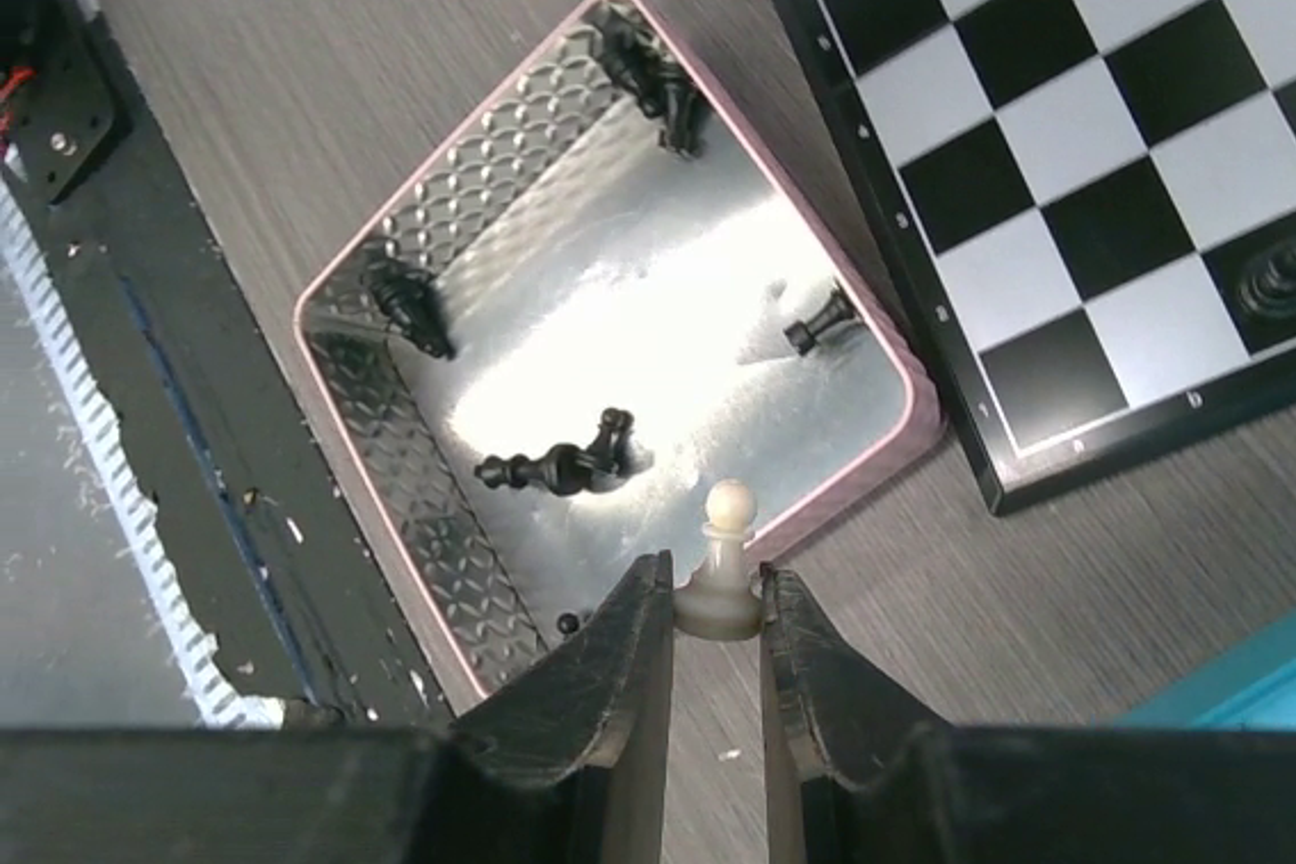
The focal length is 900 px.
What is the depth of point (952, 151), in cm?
26.5
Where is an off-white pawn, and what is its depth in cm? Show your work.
Pixel: (717, 607)
Opposite edges: (717, 484), (717, 639)
Size in the image = 639 − 484 = 155 px
Real size ≈ 2.4 cm
Distance from the camera = focal length × real size / size in the image = 900 × 2.4 / 155 = 13.9 cm
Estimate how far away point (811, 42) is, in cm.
28.4
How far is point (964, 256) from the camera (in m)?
0.263
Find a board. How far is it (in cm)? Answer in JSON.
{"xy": [1073, 112], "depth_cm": 25.2}
